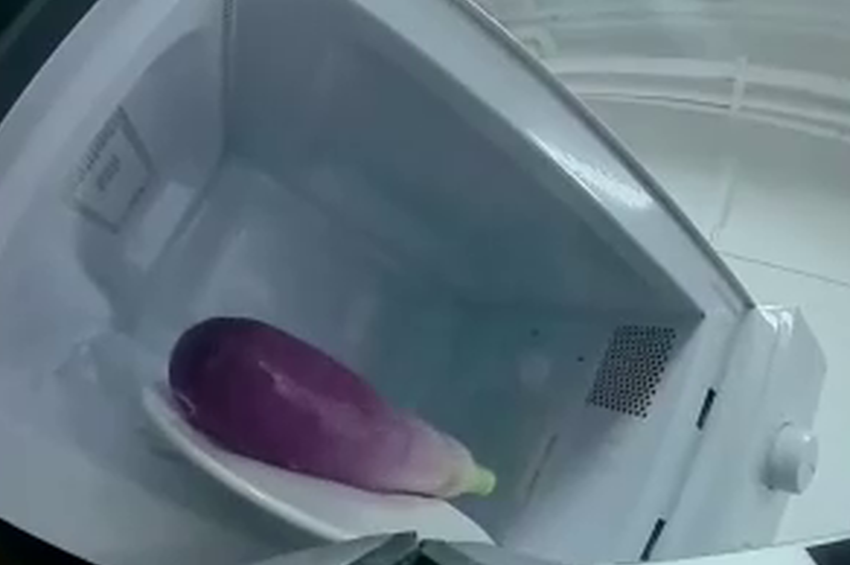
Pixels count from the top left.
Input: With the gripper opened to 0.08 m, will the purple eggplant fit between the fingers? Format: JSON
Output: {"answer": true}
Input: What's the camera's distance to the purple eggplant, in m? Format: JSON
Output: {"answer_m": 0.132}
